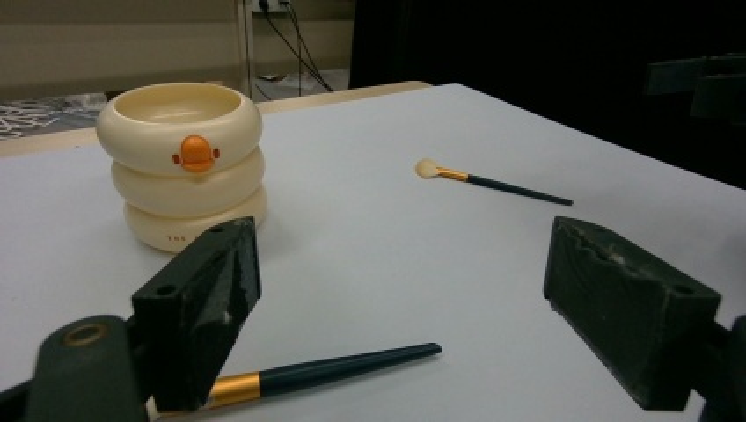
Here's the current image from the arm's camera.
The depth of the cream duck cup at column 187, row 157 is 225 mm.
